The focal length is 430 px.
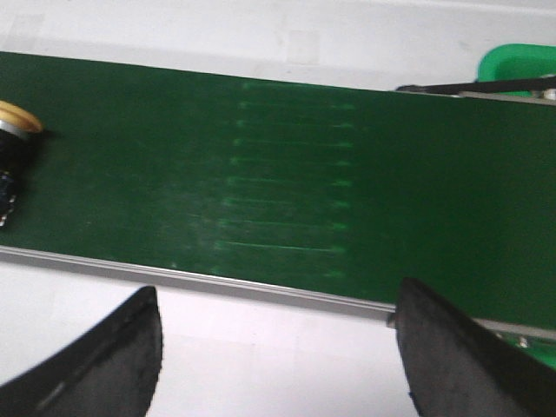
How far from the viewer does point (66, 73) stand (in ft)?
1.047

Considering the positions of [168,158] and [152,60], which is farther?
[152,60]

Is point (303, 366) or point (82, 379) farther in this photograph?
point (303, 366)

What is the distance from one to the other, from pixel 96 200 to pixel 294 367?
179 mm

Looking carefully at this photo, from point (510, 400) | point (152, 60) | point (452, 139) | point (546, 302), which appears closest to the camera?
point (510, 400)

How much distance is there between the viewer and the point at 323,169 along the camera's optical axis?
0.932 ft

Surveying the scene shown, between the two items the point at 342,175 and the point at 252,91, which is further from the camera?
the point at 252,91

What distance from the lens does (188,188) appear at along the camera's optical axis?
0.928ft

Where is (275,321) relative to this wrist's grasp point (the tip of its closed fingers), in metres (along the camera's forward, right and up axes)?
(0.201, -0.003, -0.060)

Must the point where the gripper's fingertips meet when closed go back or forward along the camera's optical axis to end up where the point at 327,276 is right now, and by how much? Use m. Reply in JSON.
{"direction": "forward", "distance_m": 0.142}

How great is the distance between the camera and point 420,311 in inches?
3.90

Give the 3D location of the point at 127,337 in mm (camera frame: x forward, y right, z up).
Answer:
(91, -31, -29)

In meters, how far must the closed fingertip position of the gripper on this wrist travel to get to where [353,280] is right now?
0.148

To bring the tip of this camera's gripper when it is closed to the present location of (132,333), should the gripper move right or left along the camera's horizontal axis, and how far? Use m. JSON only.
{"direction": "left", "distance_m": 0.034}

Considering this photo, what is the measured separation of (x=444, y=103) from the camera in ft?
0.979

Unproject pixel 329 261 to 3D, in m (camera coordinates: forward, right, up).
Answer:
(0.262, 0.033, -0.038)

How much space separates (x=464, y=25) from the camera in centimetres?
41.6

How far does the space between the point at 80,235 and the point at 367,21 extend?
0.327 m

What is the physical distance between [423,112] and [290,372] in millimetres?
204

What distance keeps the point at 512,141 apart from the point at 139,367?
27.8cm

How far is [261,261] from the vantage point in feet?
0.862

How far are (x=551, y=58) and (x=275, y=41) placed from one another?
239 millimetres

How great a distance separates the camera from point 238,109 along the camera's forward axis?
0.304 meters

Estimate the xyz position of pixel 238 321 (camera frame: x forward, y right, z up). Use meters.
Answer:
(0.319, -0.027, -0.092)

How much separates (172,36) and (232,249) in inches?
10.13

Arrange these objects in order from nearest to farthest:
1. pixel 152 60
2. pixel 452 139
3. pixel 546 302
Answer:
pixel 546 302, pixel 452 139, pixel 152 60

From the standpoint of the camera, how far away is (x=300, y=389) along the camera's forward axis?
0.988ft
